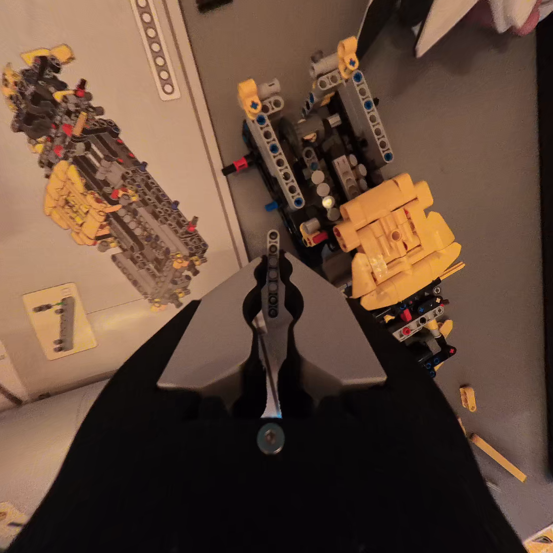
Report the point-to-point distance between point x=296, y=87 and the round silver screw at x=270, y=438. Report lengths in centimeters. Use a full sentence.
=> As the crow flies, point x=296, y=87 to the round silver screw at x=270, y=438 is 20.9 cm.
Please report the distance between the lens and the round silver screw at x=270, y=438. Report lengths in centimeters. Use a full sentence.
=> The range from the camera to the round silver screw at x=270, y=438 is 5.2 cm.
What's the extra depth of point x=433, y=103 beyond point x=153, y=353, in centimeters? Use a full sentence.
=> With point x=153, y=353 set to zero depth, point x=433, y=103 sits at 11.4 cm.
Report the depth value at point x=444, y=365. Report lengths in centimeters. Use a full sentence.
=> Point x=444, y=365 sits 21.9 cm from the camera.
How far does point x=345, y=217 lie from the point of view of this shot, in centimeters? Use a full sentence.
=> Point x=345, y=217 appears at a camera distance of 12.1 cm.
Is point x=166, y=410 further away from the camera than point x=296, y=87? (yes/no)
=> no
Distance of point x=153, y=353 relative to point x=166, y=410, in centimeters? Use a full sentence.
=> Point x=153, y=353 lies at a distance from point x=166, y=410 of about 2.0 cm.
